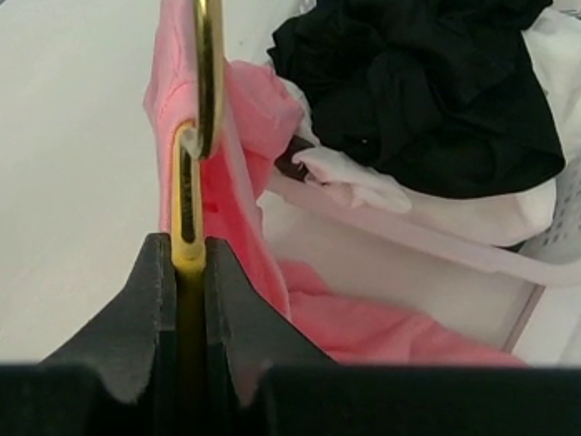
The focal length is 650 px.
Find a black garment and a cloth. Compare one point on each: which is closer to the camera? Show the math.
Black garment: pixel (405, 59), depth ≈ 39.8 cm
Cloth: pixel (357, 330), depth ≈ 47.8 cm
Compare the depths: 39.8 < 47.8
Answer: black garment
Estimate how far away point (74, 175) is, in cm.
60.3
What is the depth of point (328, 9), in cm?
46.3
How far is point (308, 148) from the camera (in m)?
0.431
